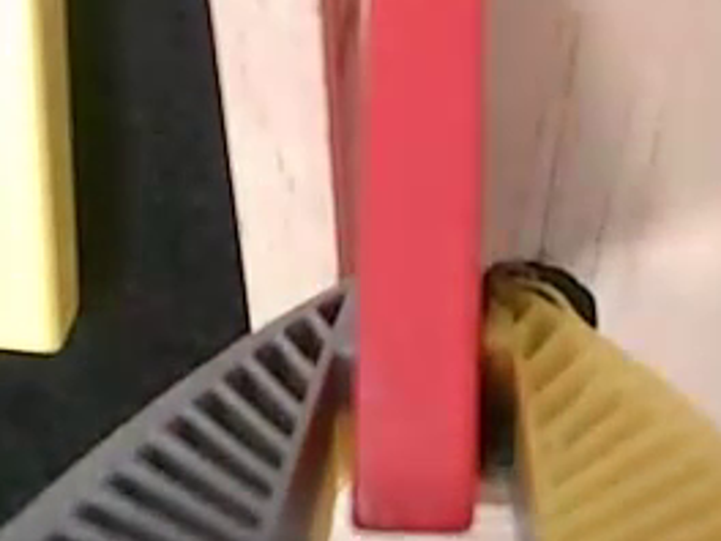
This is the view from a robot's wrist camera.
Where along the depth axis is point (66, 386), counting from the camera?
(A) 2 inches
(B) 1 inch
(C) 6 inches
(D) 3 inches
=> C
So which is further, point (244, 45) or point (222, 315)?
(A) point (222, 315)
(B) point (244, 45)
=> A
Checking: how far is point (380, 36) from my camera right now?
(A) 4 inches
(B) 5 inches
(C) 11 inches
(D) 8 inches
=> A
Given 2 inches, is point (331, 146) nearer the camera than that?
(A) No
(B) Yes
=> A
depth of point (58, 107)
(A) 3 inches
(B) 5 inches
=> B
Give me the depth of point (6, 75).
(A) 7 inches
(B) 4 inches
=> B
